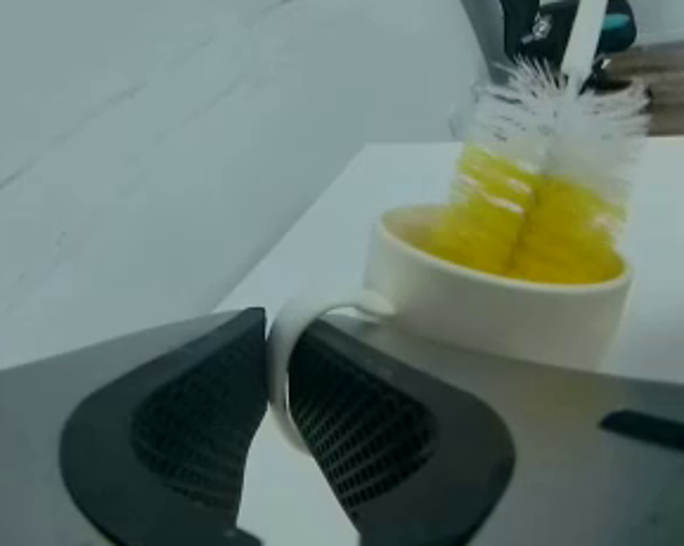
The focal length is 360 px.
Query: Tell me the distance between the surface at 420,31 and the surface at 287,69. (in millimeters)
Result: 653
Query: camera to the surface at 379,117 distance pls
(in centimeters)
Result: 99.8
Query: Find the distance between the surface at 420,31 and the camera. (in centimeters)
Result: 106.4
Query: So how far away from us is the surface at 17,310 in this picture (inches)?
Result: 18.8
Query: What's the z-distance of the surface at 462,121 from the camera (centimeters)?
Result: 139.5
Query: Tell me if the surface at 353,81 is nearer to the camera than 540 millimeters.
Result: nope
